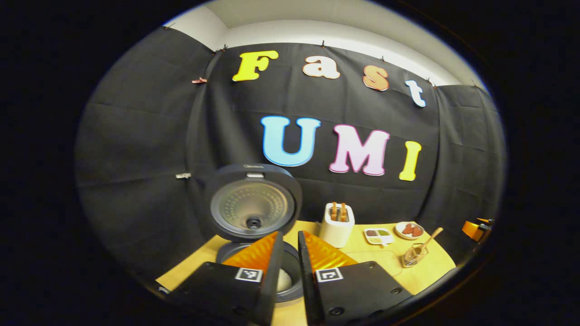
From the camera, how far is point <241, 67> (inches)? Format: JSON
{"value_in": 29.6}
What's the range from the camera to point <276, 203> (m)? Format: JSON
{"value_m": 0.326}
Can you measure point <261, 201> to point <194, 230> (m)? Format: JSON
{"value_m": 0.906}
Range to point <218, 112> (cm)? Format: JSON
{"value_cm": 77.4}
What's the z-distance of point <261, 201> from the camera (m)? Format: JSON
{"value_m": 0.312}
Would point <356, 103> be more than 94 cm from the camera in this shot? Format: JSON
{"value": false}
